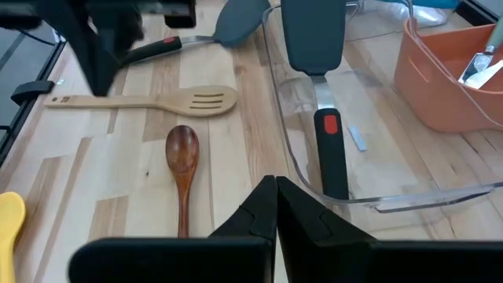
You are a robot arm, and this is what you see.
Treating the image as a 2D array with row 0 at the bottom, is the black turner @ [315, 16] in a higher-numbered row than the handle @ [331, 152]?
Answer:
yes
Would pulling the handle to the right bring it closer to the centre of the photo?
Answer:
no
